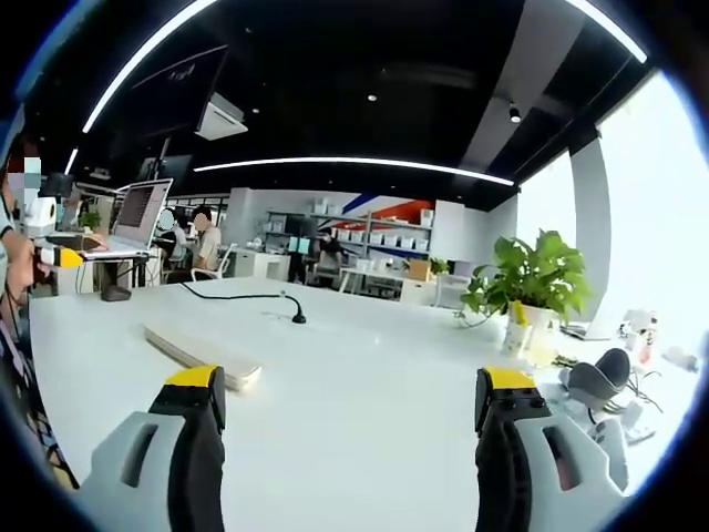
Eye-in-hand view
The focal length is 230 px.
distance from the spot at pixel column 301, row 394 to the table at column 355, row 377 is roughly 4 inches
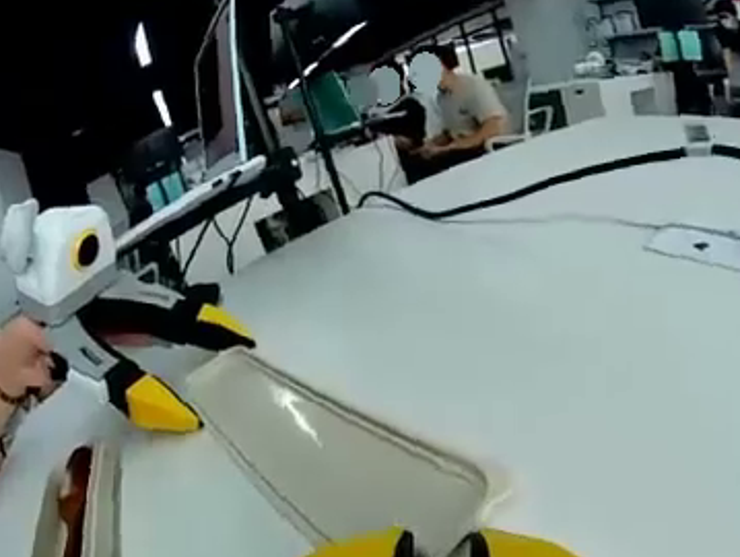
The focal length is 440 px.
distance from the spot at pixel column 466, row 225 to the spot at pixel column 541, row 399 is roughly 10 inches
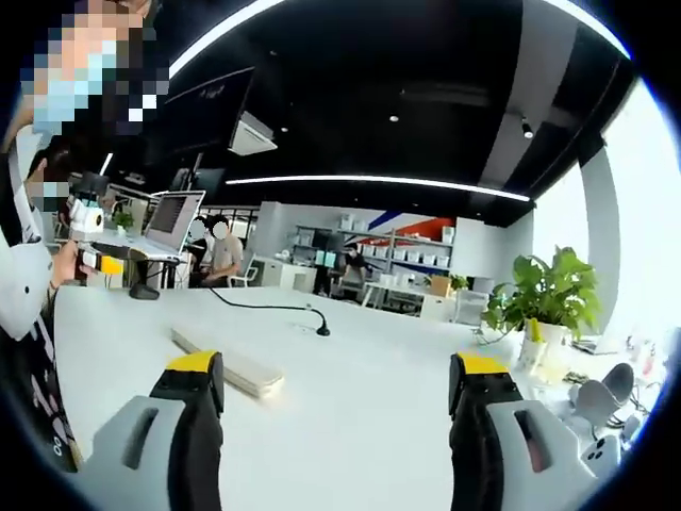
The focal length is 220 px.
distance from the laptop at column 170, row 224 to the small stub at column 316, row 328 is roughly 26 inches
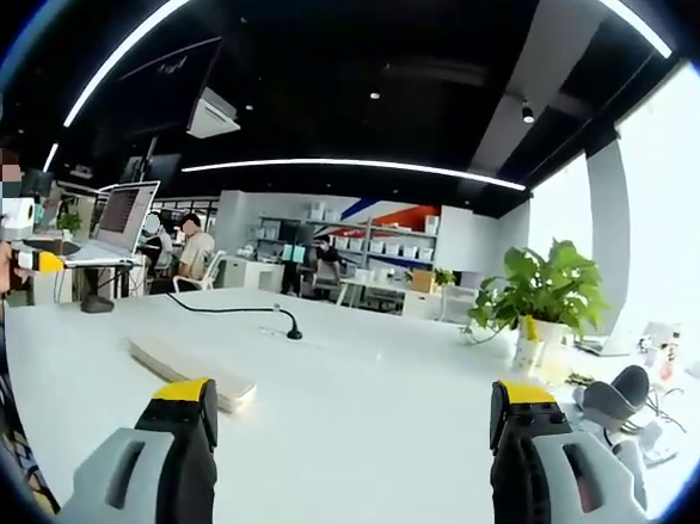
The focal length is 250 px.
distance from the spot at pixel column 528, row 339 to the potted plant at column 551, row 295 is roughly 6 inches
